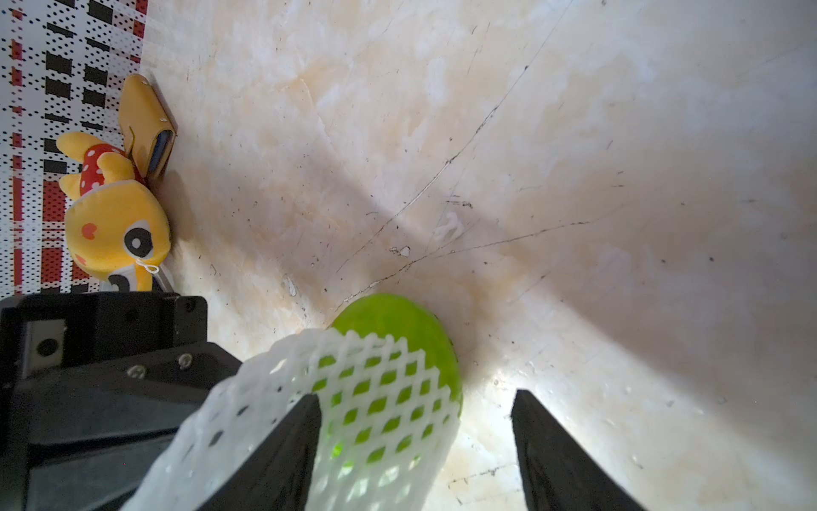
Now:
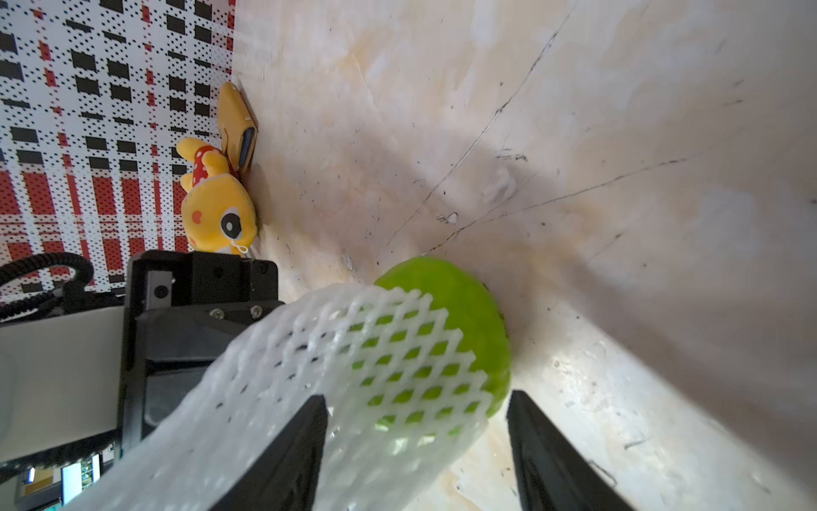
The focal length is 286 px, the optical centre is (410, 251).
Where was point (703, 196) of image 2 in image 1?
[600, 251]
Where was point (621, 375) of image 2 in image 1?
[546, 389]
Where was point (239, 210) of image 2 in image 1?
[149, 224]
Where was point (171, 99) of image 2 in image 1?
[48, 80]
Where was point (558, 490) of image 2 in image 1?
on the gripper
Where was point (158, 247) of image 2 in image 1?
[14, 261]
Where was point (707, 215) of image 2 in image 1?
[602, 265]
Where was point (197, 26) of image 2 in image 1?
[92, 0]
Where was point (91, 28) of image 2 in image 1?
out of view
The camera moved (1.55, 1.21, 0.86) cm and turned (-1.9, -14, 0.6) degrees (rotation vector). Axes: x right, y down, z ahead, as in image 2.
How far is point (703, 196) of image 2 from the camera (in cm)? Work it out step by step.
In image 1: (600, 251)
Lens distortion: small
Corrected for the turn = (600, 251) rotated by (1.9, 14, -0.6) degrees = (723, 237)
Disparity in y = 237 - 196 = 41 px
Pixels from centre = 237 - 251 = -14 px
Depth = (focal length * move down - pixels from centre * move ahead) / disparity = (286 * 1.21 - (-14) * 0.86) / 41 = (346.06 - (-12.04)) / 41 = 358.1 / 41 = 8.7 cm
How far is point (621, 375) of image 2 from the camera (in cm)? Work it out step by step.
In image 1: (546, 389)
Lens distortion: small, but non-square pixels can throw off triangulation
Depth ~ 11.5 cm
